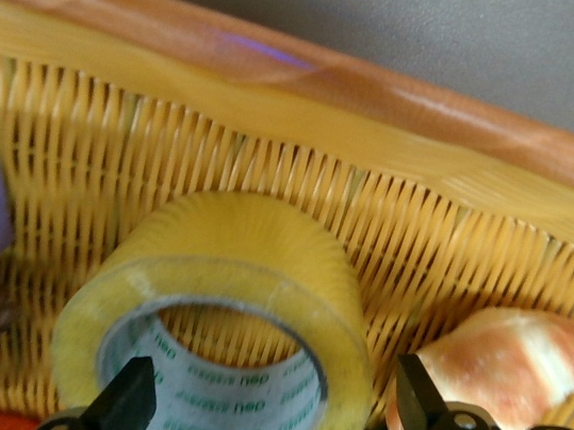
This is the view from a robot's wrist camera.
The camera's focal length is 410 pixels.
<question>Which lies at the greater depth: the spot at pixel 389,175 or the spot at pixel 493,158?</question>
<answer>spot at pixel 389,175</answer>
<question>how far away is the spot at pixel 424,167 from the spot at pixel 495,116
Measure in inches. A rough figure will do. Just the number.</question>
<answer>1</answer>
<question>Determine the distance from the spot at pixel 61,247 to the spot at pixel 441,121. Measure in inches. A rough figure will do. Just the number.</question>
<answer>6</answer>
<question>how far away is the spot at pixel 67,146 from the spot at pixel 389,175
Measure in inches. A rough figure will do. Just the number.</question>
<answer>5</answer>
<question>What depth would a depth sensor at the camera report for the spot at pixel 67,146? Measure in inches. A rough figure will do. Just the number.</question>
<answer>6</answer>
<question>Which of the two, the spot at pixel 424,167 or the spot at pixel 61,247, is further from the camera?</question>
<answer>spot at pixel 61,247</answer>
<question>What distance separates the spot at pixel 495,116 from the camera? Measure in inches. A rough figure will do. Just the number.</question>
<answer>4</answer>
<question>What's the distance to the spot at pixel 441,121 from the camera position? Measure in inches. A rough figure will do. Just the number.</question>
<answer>4</answer>
